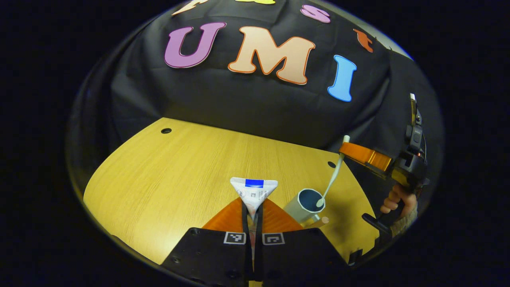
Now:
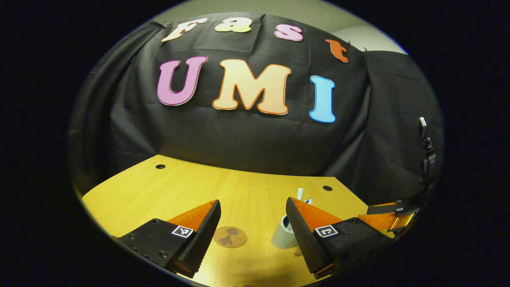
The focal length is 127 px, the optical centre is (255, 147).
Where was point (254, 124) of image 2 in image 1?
[270, 90]
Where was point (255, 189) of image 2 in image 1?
[265, 156]
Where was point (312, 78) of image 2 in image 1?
[336, 57]
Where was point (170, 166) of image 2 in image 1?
[177, 129]
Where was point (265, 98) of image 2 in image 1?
[286, 66]
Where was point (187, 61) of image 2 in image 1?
[202, 27]
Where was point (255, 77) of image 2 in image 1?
[278, 45]
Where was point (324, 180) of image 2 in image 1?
[329, 155]
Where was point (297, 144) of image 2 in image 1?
[310, 116]
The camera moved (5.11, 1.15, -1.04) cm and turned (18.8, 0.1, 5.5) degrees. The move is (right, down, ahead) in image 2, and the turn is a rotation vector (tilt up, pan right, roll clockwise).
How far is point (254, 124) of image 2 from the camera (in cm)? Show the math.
In image 1: (270, 90)
Lens distortion: too large to triangulate
Estimated depth ≈ 57.8 cm
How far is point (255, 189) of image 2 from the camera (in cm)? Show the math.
In image 1: (265, 156)
Lens distortion: too large to triangulate
Estimated depth ≈ 48.1 cm
